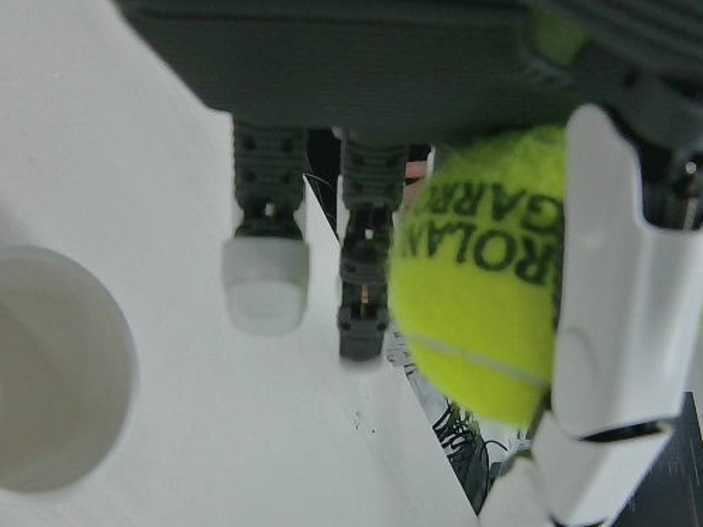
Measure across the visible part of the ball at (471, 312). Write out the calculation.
Actual size ≈ 4.5 cm
Opposite edges: (464, 407), (485, 142)
Size in the image = √((485 − 464)² + (407 − 142)²) = 266 px
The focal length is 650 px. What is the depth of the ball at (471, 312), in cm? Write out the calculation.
Distance from the camera = focal length × actual size / size in the image = 650 × 4.5 / 266 = 11.0 cm
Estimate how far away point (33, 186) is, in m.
0.351
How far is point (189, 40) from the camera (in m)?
0.086
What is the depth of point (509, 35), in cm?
8.3
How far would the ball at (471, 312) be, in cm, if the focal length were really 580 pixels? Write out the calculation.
Distance from the camera = focal length × actual size / size in the image = 580 × 4.5 / 266 = 9.8 cm
